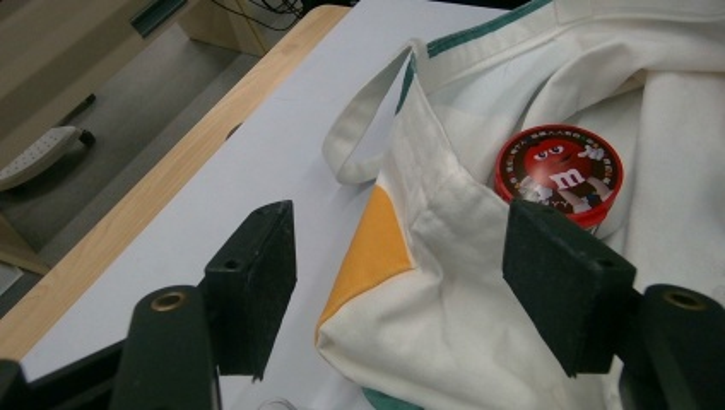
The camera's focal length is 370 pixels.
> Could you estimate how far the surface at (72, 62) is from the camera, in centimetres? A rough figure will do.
112
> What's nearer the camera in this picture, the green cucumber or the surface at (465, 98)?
Not in view.
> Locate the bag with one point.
(443, 325)
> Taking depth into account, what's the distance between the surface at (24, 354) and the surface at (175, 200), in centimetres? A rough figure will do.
19
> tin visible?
Yes.
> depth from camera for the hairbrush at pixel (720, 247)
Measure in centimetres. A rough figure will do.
Not found.
